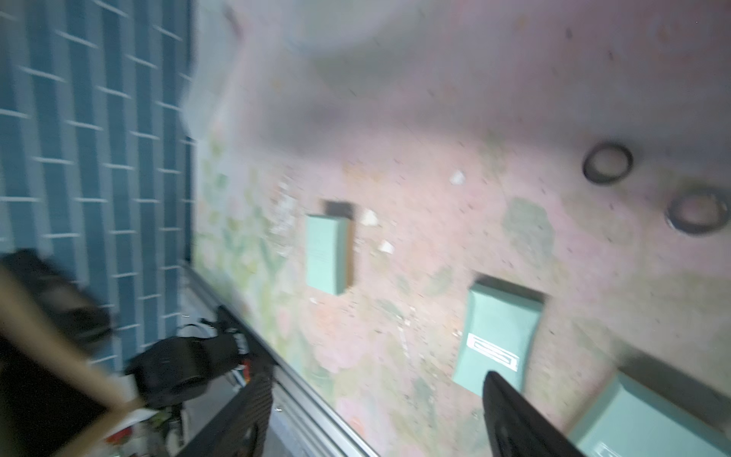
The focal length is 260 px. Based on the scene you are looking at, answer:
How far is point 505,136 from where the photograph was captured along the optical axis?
0.20 m

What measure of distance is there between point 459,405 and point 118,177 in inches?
26.88

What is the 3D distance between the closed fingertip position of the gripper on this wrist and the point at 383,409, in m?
0.23

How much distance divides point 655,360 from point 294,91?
41.0 centimetres

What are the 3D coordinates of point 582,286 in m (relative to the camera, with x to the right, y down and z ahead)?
(0.145, 0.032, 0.175)

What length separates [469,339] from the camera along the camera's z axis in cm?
20.8

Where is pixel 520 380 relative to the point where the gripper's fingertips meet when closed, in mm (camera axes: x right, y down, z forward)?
(110, 47, 93)

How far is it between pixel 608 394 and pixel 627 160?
5.27 inches

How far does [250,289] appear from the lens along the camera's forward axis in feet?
1.47

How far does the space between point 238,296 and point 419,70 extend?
447 mm

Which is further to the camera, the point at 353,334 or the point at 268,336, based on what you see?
the point at 268,336

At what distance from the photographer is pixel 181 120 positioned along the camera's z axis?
54.9cm

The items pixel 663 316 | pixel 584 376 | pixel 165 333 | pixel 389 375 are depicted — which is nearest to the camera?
pixel 663 316

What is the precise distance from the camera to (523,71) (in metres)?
0.18

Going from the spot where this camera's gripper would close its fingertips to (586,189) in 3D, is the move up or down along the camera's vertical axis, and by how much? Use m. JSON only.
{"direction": "up", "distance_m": 0.079}

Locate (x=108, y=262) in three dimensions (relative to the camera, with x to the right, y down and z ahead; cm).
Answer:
(-54.6, 5.1, 53.7)

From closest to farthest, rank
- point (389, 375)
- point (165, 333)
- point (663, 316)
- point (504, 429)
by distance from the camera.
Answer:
1. point (504, 429)
2. point (663, 316)
3. point (389, 375)
4. point (165, 333)

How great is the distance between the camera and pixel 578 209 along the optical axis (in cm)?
17.3

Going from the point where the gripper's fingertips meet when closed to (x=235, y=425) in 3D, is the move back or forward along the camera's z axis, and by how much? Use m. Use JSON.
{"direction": "back", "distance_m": 0.024}

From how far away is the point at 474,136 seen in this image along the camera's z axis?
209mm

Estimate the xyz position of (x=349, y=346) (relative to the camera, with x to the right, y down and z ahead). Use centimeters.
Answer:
(-2.3, 12.5, 31.3)

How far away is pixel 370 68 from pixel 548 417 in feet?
1.06

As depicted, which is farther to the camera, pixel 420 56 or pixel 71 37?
pixel 71 37

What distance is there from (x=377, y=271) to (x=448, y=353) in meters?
0.10

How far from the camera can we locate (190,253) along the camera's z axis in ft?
2.11

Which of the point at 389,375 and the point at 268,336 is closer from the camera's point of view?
the point at 389,375

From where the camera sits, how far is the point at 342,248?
0.28 m
